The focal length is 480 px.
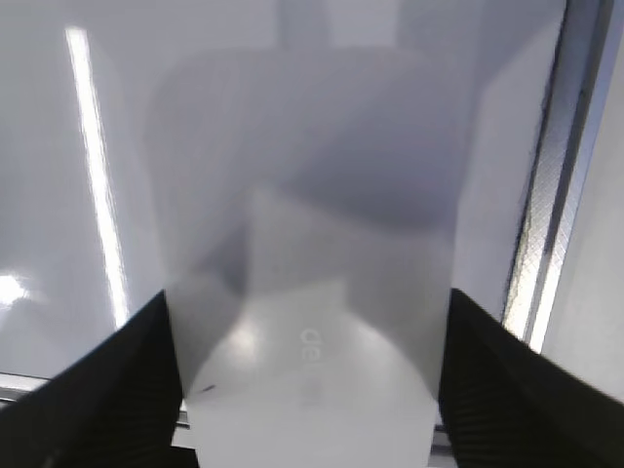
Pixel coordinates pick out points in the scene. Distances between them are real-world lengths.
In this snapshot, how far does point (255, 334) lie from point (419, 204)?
4.6 cm

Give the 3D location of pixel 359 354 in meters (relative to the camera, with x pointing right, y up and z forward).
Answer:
(0.010, -0.032, 0.110)

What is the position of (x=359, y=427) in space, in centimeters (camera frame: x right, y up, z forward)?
(1.1, -5.2, 11.9)

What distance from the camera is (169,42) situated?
0.588ft

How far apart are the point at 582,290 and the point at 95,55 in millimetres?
217

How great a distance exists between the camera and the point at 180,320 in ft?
0.340

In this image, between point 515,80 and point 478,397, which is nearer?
point 478,397

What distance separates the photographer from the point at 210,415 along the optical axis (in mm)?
116

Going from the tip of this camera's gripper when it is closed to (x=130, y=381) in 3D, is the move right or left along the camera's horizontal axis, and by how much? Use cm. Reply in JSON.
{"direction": "left", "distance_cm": 2.9}

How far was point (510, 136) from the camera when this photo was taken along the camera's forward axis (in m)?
0.174

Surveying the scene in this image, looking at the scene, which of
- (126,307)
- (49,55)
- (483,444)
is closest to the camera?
(483,444)

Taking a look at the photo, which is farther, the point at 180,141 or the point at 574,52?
the point at 574,52

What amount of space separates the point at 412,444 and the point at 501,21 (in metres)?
0.133

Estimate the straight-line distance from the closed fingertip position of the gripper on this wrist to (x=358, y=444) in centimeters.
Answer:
3.4

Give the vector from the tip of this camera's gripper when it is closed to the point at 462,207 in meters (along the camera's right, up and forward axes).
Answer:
(0.059, 0.029, 0.066)

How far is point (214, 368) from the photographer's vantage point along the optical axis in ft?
0.364

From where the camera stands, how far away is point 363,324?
0.352ft

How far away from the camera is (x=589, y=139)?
0.170 metres

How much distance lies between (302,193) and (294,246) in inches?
0.45

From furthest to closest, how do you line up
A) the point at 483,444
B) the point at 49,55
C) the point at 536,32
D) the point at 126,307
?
the point at 126,307
the point at 49,55
the point at 536,32
the point at 483,444

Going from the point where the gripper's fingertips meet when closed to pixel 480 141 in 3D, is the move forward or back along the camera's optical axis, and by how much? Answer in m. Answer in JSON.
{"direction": "forward", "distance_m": 0.055}

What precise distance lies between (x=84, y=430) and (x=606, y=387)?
23.1 centimetres

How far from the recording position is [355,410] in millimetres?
117

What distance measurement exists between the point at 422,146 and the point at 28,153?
0.600 feet

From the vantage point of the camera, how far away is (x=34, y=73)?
19.3 centimetres

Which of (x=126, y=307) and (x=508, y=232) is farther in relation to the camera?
(x=126, y=307)

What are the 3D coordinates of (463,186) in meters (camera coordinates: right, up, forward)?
(0.057, 0.011, 0.184)
